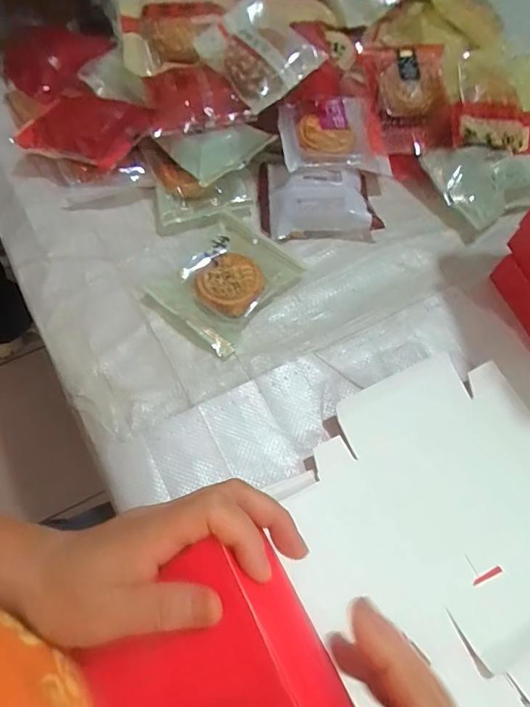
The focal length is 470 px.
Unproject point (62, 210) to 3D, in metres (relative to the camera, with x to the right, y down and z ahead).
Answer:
(-0.231, -0.163, 0.536)

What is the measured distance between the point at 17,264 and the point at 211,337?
0.243 m

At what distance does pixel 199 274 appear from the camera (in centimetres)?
47.0

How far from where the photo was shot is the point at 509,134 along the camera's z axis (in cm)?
52.5

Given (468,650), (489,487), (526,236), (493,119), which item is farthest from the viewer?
(493,119)

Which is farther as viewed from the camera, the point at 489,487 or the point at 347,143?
the point at 347,143

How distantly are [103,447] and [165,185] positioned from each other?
0.309m

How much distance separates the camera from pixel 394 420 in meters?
0.418

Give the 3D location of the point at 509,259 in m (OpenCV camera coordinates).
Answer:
(0.247, -0.095, 0.480)

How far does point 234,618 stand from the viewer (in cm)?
22.0

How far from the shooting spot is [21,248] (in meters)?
0.524

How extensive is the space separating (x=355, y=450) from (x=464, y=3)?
577 mm

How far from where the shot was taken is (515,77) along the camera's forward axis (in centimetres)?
51.4

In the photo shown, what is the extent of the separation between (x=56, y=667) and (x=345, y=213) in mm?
458

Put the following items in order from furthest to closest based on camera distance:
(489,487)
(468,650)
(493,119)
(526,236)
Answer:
(493,119) > (526,236) > (489,487) > (468,650)

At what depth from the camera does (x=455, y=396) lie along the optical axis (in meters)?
0.430

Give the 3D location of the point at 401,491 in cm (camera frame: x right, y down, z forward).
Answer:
(11.6, 11.8, 39.8)

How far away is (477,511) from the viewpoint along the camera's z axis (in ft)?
1.297

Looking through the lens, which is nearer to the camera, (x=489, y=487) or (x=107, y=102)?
(x=489, y=487)

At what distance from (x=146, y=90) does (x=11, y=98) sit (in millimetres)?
201

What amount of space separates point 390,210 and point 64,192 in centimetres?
36.8

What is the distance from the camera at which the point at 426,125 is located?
0.532 m

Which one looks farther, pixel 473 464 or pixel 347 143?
pixel 347 143
